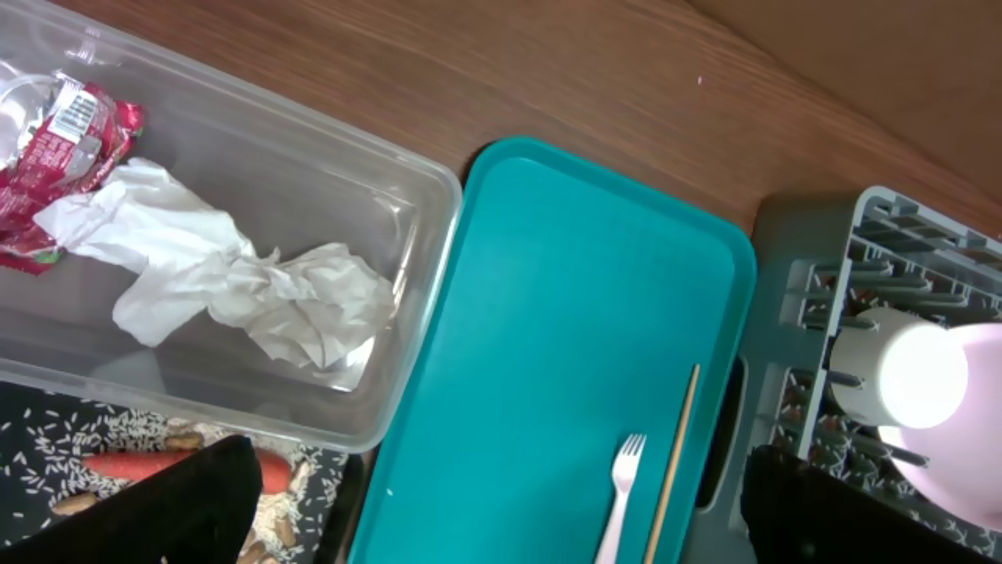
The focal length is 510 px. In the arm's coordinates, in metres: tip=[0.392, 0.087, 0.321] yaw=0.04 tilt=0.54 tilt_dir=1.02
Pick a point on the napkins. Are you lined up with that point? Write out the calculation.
Napkins: at (235, 282)
Spot straight below the gripper: (374, 324)
Gap right in the picture ≈ -0.092 m
Gap up in the picture ≈ 0.030 m
Picture right, in the arm's axes = (cos(yaw), sin(yaw)) = (cos(0.04), sin(0.04)) = (0.999, 0.040)
Picture up, in the arm's axes = (-sin(yaw), cos(yaw)) = (-0.040, 0.999)
Move = gap right * picture right + gap up * picture up = -0.092 * (0.999, 0.040) + 0.030 * (-0.040, 0.999) = (-0.093, 0.026) m
New position = tip + move = (0.392, 0.087) + (-0.093, 0.026) = (0.299, 0.113) m
Length of the move = sqrt((-0.093)^2 + 0.026^2) = 0.097 m
Lined up (within 0.02 m)? 0.097 >= 0.02, so no
